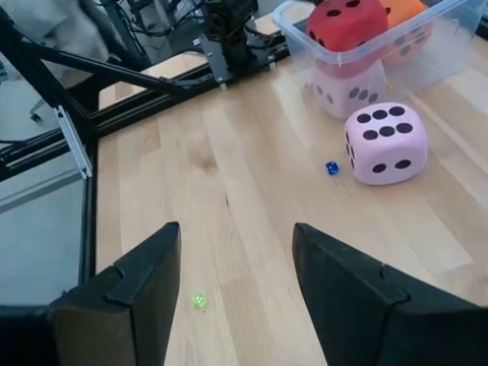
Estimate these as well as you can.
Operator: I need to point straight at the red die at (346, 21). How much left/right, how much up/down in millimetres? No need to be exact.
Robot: Right 159 mm, then up 98 mm
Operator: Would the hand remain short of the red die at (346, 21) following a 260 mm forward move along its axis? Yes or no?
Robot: Yes
